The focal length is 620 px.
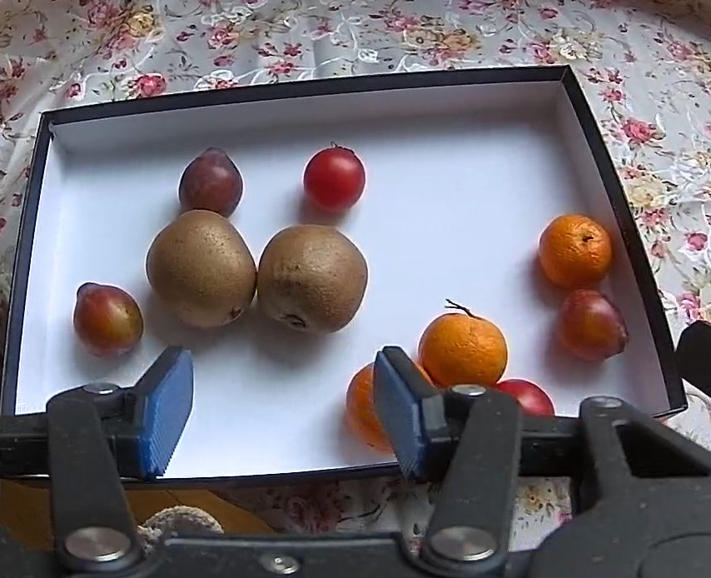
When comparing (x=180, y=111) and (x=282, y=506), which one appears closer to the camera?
(x=282, y=506)

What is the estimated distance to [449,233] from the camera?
341 mm

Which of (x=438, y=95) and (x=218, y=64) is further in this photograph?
(x=218, y=64)

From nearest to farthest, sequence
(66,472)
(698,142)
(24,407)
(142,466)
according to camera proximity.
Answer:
(66,472) < (142,466) < (24,407) < (698,142)

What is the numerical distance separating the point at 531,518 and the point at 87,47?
422mm

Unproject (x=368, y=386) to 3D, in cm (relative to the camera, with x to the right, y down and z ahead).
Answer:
(0.6, 4.4, 27.8)

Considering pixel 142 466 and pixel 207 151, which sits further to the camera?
pixel 207 151

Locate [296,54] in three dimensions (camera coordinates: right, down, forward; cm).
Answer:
(-3.9, -16.1, 40.6)

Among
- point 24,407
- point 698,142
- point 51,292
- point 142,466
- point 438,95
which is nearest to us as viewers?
point 142,466

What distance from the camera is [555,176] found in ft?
1.185

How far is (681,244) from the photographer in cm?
34.9

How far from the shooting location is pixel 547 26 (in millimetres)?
434

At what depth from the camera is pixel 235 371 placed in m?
0.304

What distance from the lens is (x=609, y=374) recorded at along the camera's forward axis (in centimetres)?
30.8

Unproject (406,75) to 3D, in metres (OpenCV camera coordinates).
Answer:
(0.031, -0.120, 0.338)

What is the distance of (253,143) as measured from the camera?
0.363m

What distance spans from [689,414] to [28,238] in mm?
369

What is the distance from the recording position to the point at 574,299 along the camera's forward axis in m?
0.301

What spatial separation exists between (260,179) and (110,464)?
29.1 centimetres

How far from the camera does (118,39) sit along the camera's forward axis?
1.281 ft

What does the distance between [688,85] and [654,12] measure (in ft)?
0.286

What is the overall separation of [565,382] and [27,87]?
1.300ft

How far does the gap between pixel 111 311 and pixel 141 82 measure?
18.5 cm
